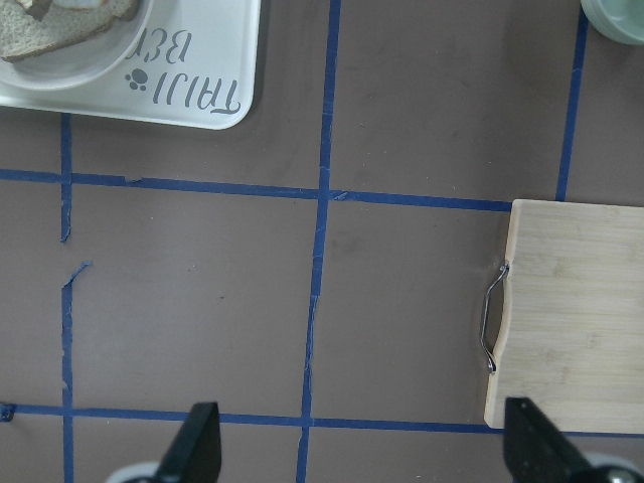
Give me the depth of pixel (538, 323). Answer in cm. About 47.0 cm
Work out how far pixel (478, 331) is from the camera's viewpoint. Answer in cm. About 48.5 cm
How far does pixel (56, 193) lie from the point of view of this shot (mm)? About 444 mm
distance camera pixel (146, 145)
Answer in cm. About 44.3 cm
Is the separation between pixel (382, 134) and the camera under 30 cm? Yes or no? No
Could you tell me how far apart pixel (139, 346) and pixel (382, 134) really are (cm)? About 32.0 cm
